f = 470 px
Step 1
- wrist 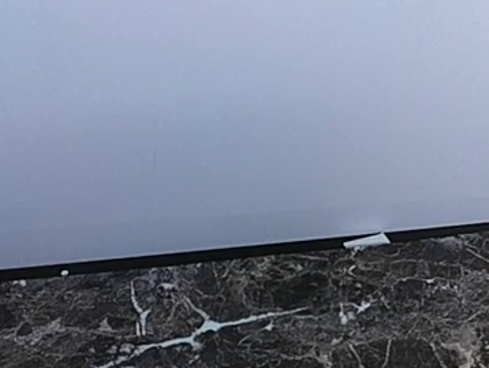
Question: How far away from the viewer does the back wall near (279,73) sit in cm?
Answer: 42.8 cm

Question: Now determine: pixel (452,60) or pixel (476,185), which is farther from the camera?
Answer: pixel (476,185)

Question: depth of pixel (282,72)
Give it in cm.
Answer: 42.8 cm

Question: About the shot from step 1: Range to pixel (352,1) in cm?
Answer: 39.5 cm

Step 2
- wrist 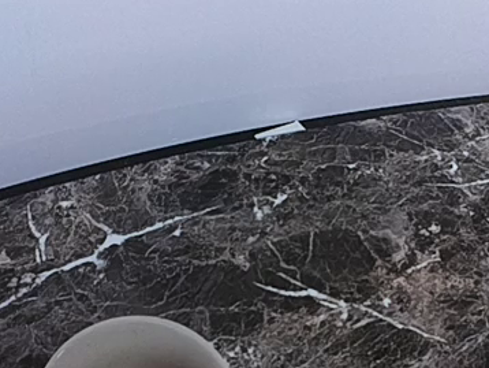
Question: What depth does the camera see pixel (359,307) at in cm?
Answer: 37.6 cm

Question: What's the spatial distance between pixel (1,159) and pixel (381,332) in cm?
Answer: 39.6 cm

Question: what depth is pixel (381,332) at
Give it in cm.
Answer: 35.9 cm

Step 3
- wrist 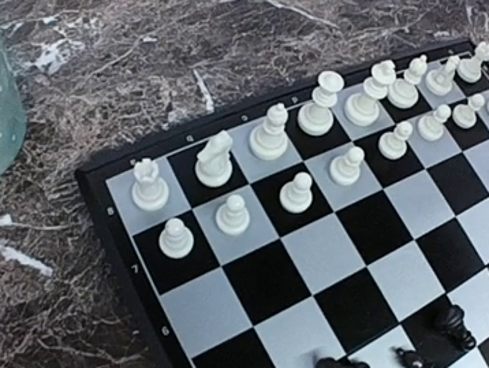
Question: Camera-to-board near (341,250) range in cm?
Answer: 22.3 cm

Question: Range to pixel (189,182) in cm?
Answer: 23.1 cm

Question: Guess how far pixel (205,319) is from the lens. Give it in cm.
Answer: 20.3 cm

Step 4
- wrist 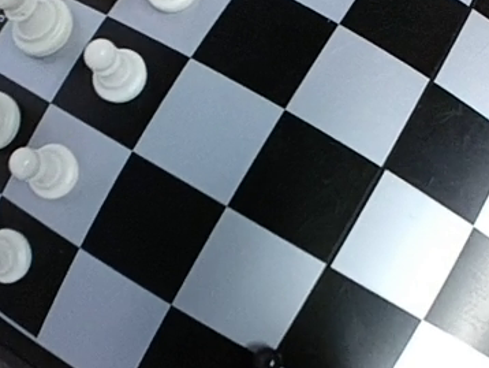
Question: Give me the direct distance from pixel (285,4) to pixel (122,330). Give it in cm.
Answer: 10.6 cm

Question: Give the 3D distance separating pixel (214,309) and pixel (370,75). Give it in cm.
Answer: 8.0 cm

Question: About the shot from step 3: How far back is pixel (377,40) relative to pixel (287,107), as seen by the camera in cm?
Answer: 5.6 cm

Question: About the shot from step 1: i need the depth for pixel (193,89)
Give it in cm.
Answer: 42.2 cm

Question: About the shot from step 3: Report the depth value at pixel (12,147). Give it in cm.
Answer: 23.9 cm

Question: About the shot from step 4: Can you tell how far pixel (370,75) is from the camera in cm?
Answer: 13.1 cm

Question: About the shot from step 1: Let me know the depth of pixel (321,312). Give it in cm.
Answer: 46.1 cm

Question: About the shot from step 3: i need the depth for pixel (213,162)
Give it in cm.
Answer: 21.9 cm

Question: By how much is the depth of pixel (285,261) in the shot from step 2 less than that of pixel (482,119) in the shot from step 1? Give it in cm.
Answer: 10.1 cm

